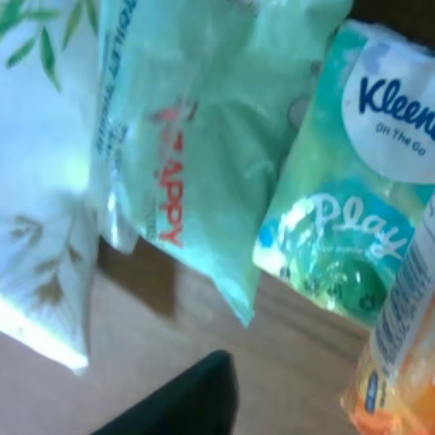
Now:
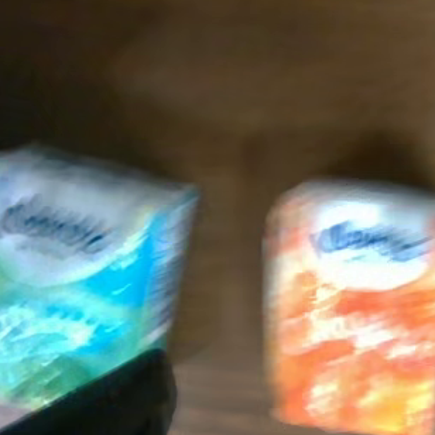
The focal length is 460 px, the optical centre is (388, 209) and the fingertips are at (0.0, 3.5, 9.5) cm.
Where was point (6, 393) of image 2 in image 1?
[302, 280]
